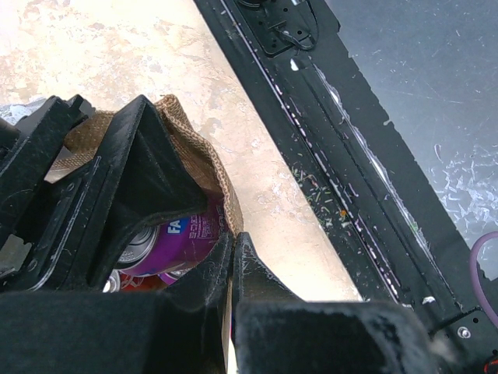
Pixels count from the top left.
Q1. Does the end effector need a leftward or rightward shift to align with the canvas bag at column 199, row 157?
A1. Confirmed: left.

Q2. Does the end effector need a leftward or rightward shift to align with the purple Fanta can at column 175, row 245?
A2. Confirmed: left.

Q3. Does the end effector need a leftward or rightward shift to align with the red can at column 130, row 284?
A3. Confirmed: left.

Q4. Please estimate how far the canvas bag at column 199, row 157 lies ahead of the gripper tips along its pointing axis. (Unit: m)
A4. The canvas bag at column 199, row 157: 0.050 m.

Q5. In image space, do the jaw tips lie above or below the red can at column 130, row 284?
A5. The jaw tips appear above the red can at column 130, row 284 in the picture.

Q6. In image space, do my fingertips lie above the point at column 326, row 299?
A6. Yes.

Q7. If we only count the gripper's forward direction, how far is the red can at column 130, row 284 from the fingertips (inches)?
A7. Something like 2.1 in.

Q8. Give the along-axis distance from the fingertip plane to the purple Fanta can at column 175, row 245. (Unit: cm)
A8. I'd say 1.8 cm.

